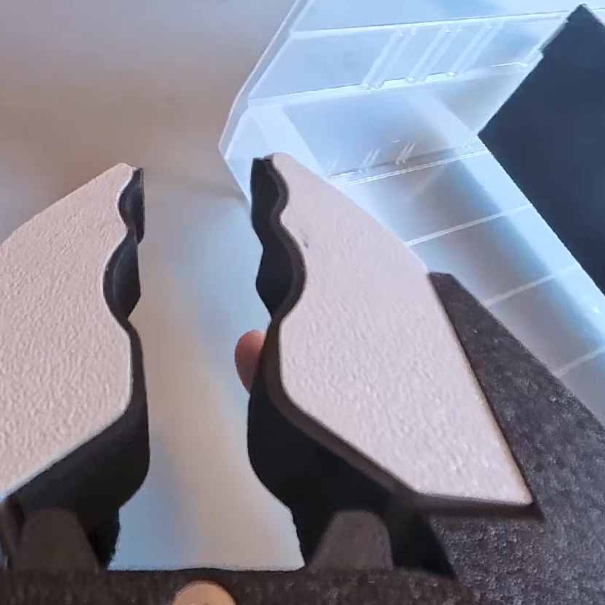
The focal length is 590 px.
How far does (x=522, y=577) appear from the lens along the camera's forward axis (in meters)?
0.07

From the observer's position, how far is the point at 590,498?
7.3cm

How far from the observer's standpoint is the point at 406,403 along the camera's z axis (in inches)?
3.11

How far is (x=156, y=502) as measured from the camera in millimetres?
173

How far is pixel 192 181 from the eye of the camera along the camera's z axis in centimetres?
22.9

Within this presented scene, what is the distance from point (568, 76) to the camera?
25.6 cm

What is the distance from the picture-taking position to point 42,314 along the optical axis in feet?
0.27

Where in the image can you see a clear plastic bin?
[338, 37]
